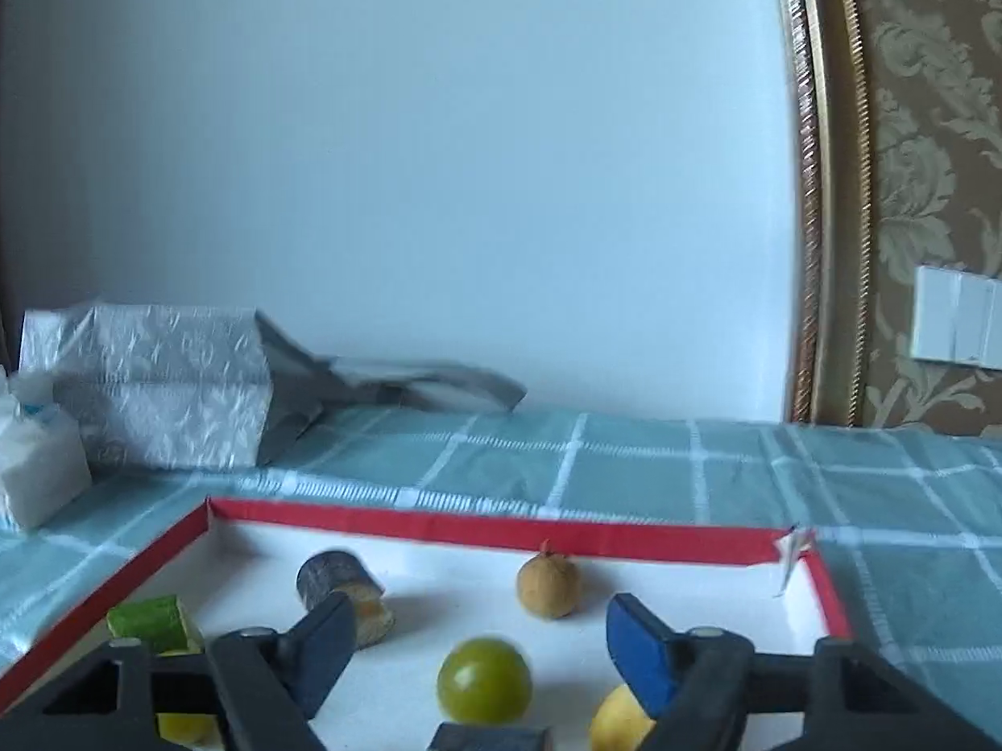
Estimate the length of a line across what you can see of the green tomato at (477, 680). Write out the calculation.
Physical size ≈ 3.1 cm
Edge pixels: (436, 680), (531, 680)
Apparent size = 531 - 436 = 95 px
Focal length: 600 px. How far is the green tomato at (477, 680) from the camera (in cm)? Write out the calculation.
Depth = focal length * physical size / apparent size = 600 * 3.1 / 95 = 19.6 cm
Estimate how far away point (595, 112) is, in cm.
53.8
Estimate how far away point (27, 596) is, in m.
0.282
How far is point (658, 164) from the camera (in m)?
0.543
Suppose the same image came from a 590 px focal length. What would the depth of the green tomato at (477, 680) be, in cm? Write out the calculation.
Depth = focal length * physical size / apparent size = 590 * 3.1 / 95 = 19.3 cm
